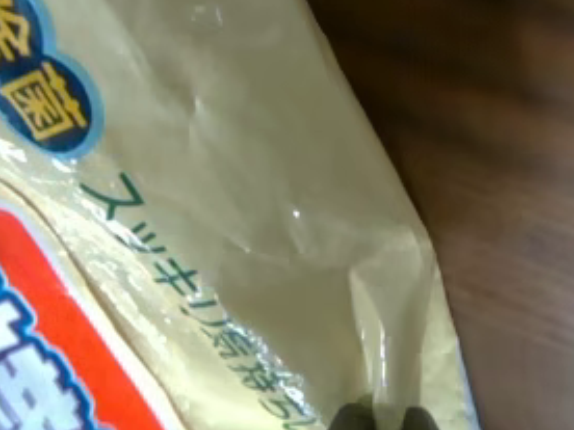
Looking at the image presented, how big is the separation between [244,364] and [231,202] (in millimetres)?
22

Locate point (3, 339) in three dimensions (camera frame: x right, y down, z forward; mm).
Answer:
(-37, 17, 96)

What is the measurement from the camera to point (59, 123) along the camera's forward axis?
0.081m

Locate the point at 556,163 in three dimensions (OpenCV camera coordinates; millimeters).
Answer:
(34, -7, 82)

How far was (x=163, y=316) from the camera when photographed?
0.091 metres

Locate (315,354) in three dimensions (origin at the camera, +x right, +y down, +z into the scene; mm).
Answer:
(4, 18, 88)

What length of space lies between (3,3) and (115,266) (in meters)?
0.033

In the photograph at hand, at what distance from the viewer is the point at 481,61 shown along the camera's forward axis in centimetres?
8.0

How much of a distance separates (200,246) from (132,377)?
24mm

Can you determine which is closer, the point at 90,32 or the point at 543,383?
the point at 90,32

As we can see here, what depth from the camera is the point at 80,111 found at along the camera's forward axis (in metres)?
0.080

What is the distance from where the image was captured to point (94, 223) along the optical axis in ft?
0.286

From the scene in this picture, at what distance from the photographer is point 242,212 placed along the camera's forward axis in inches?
3.28

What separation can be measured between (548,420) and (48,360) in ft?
0.243

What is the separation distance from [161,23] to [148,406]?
51 millimetres

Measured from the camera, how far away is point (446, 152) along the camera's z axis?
0.087m

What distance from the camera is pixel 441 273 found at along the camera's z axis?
9.7 cm

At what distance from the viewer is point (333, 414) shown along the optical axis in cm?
8.9

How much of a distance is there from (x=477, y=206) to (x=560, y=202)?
11mm
